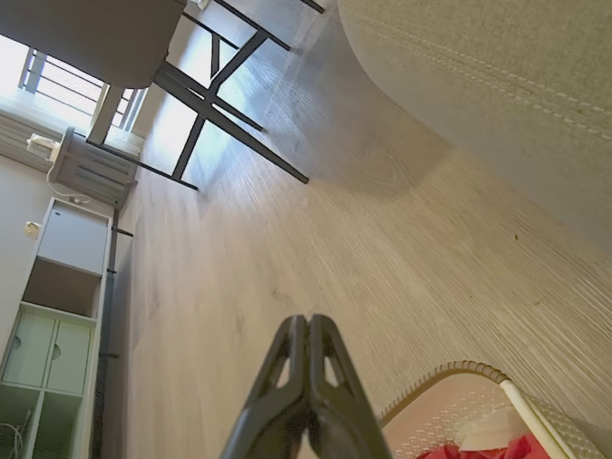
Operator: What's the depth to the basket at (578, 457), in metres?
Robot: 0.316 metres
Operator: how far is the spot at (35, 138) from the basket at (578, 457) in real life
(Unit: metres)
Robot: 3.736 metres
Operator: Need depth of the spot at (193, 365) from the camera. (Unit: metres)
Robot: 1.343 metres
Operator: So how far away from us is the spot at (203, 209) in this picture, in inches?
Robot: 69.6 inches
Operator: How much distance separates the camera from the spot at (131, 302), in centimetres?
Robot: 229.9 centimetres
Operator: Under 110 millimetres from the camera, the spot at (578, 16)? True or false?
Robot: False
